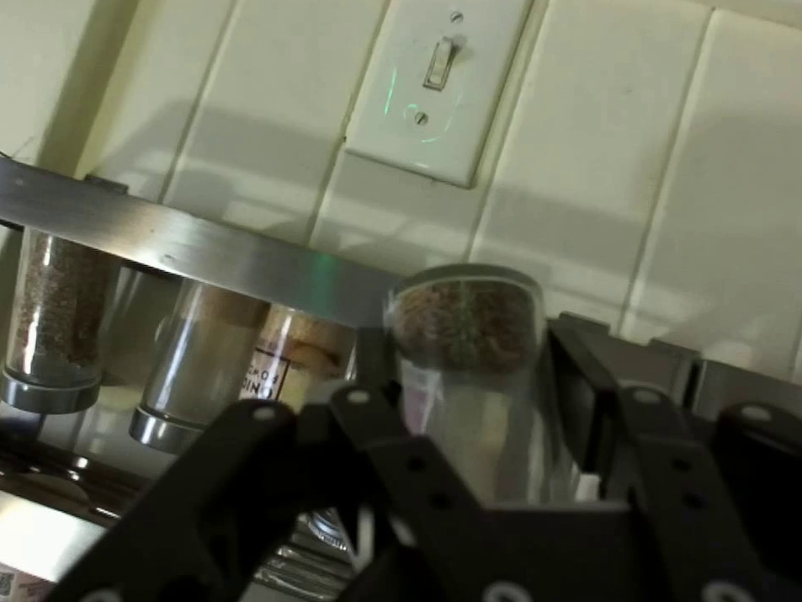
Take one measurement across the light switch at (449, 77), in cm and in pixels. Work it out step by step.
True size ≈ 7.2 cm
Opposite edges: (374, 52), (501, 94)
Apparent size = √((501 - 374)² + (94 - 52)²) = 134 px
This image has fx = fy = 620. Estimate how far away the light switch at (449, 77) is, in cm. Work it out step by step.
Distance from the camera = focal length · true size / apparent size = 620 · 7.2 / 134 = 33.3 cm
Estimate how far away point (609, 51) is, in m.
0.325
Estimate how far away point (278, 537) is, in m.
0.119
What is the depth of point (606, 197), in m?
0.316
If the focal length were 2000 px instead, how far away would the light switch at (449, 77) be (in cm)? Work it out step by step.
Distance from the camera = focal length · true size / apparent size = 2000 · 7.2 / 134 = 107.5 cm
